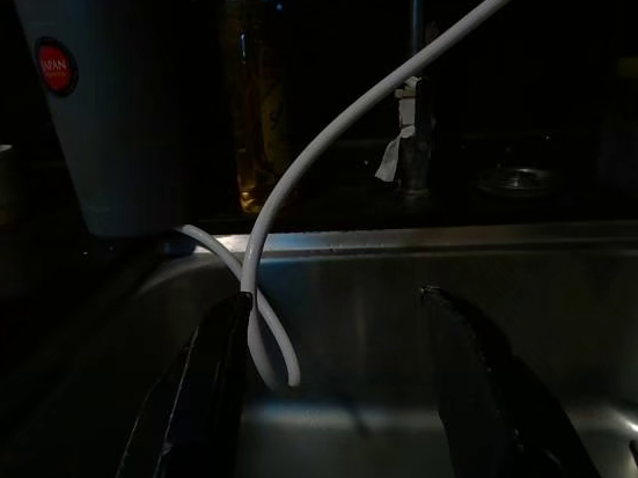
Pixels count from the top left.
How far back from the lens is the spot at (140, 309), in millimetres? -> About 404 millimetres.
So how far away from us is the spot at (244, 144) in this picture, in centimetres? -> The depth is 46.3 centimetres.
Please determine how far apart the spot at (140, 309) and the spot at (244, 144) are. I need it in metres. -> That's roughly 0.187 metres.
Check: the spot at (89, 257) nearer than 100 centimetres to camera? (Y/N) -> Y
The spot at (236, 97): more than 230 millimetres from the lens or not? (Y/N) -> Y
